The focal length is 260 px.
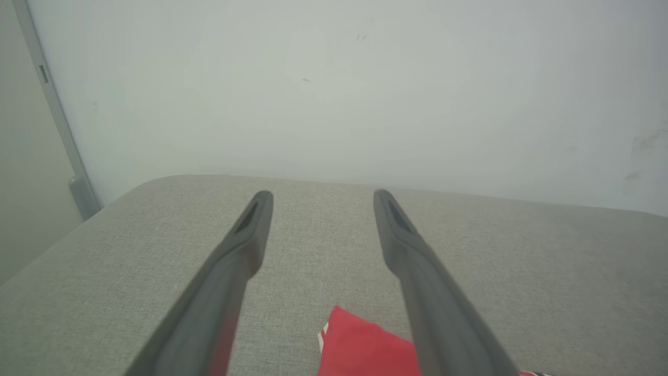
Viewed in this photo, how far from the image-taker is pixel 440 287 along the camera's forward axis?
0.063m

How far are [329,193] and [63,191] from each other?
2.394 ft

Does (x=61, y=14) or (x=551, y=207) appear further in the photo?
(x=61, y=14)

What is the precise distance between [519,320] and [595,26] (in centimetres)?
61.1

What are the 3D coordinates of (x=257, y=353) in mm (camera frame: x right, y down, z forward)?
(-61, 143, 203)

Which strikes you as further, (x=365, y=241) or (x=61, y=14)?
(x=61, y=14)

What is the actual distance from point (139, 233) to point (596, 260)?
23.80 inches

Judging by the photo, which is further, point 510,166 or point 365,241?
point 510,166

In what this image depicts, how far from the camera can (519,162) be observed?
616 millimetres

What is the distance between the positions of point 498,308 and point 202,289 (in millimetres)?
294

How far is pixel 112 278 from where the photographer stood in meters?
0.259

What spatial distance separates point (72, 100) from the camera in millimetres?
606

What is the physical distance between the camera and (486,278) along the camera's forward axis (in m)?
0.284

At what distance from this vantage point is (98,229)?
336 mm

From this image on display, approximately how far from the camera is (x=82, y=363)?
0.612 ft

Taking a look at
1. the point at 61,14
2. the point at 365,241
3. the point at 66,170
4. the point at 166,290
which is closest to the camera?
the point at 166,290

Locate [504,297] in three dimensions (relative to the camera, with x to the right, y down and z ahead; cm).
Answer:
(18.2, 12.6, 26.4)

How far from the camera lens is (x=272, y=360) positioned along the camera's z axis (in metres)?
0.200

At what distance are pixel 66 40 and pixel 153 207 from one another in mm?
506

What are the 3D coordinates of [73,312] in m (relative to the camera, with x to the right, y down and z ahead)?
(-0.242, 0.125, 0.224)

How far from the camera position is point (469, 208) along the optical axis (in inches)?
16.89

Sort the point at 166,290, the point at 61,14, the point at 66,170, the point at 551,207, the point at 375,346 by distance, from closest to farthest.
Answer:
the point at 375,346, the point at 166,290, the point at 551,207, the point at 61,14, the point at 66,170

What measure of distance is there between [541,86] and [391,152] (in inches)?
13.62
